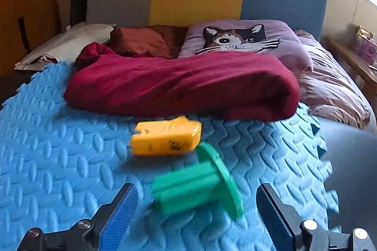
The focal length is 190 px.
What's the span of the yellow block @ column 166, row 141 along its longest direction? Answer in centimeters. Round it. Spell it out.
=> Seven centimetres.
Now determine: the blue foam mat @ column 60, row 165 or the cat pillow @ column 238, row 39, which is farther from the camera?
=> The cat pillow.
I'm wondering whether the yellow block @ column 166, row 141 is less wide than 2 centimetres.
=> No.
Camera-wise, the maroon blanket @ column 182, row 83 or the yellow block @ column 166, row 141, which is closer?
=> The yellow block.
